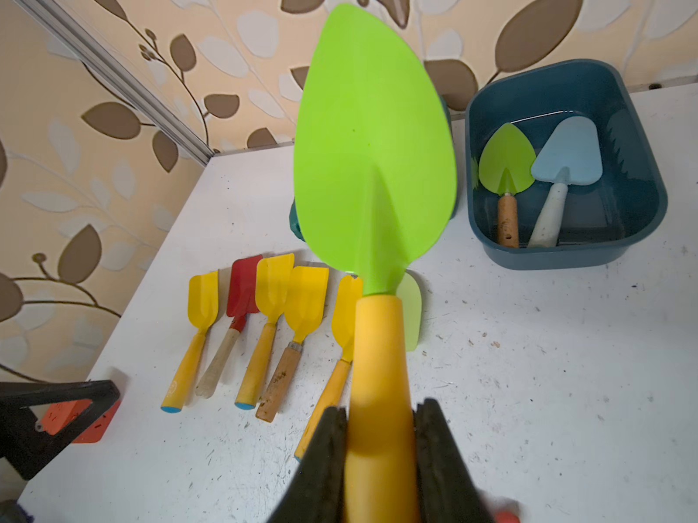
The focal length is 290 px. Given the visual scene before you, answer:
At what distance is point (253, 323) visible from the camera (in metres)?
0.464

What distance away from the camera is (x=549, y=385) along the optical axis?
26.3cm

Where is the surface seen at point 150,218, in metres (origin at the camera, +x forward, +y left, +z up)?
(0.726, 0.459, 0.095)

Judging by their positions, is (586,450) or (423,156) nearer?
(423,156)

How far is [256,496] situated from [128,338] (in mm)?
401

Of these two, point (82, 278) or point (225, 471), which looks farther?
point (82, 278)

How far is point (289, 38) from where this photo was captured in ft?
1.519

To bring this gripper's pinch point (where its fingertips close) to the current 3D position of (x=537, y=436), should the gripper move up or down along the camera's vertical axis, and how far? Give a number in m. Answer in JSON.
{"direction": "down", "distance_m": 0.099}

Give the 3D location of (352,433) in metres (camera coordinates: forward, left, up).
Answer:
(0.074, -0.001, -0.040)

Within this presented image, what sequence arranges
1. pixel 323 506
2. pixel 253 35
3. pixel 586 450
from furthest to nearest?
pixel 253 35 > pixel 586 450 > pixel 323 506

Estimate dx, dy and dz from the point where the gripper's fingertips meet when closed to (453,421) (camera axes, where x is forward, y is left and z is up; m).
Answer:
(0.192, -0.096, -0.100)

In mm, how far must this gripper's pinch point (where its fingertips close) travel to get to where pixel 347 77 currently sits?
115

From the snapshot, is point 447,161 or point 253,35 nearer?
point 447,161

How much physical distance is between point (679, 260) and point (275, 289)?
0.473 meters

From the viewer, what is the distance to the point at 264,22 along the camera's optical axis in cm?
45.4

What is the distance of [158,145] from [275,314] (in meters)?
0.551

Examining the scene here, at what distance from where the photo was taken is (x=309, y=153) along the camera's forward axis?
0.122 meters

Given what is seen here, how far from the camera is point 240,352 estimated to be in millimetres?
451

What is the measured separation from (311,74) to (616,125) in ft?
1.194

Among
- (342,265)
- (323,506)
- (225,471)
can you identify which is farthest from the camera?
(225,471)

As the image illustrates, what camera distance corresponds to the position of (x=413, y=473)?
0.072 metres

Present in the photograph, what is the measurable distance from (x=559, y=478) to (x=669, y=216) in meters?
0.265

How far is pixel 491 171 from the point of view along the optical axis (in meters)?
0.366

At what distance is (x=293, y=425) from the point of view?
36.5 centimetres

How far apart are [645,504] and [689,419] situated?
0.235ft

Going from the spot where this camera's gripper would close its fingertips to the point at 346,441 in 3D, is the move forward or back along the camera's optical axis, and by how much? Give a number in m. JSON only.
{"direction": "back", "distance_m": 0.020}

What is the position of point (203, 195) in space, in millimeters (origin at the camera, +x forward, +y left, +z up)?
(697, 328, 142)
